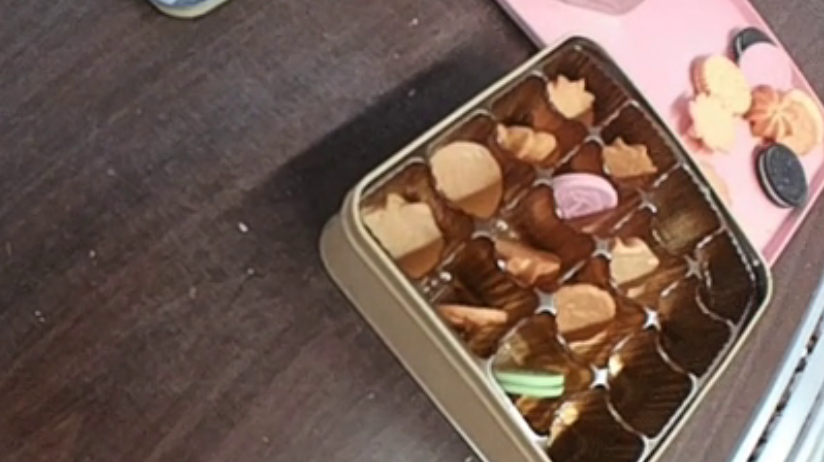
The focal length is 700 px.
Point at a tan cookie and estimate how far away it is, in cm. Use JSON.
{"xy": [467, 172], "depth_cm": 31.7}
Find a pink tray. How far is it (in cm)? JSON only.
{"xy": [696, 9], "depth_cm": 44.5}
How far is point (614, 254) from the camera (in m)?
0.326
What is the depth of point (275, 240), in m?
0.328
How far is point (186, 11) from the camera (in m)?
0.337
